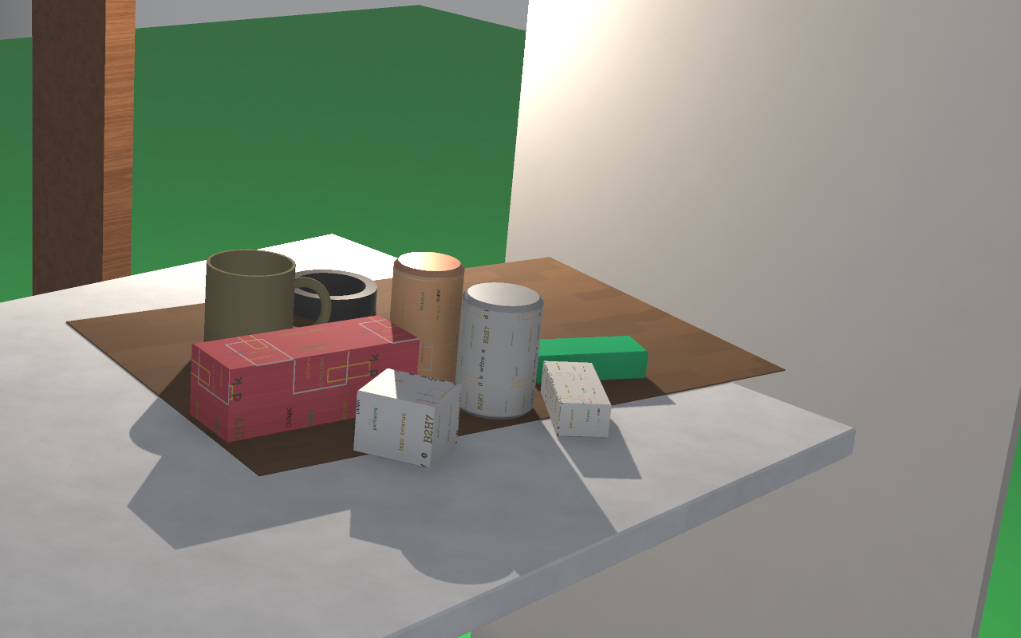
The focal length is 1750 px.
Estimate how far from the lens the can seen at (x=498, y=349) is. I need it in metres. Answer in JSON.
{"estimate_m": 1.57}

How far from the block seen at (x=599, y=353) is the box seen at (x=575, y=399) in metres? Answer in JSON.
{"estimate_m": 0.14}

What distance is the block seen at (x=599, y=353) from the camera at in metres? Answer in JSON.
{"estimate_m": 1.70}

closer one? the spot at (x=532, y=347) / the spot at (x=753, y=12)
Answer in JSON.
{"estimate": "spot at (x=532, y=347)"}

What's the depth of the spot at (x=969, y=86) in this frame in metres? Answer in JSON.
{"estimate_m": 1.88}

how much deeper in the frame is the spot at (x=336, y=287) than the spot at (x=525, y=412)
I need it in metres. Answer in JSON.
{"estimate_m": 0.28}

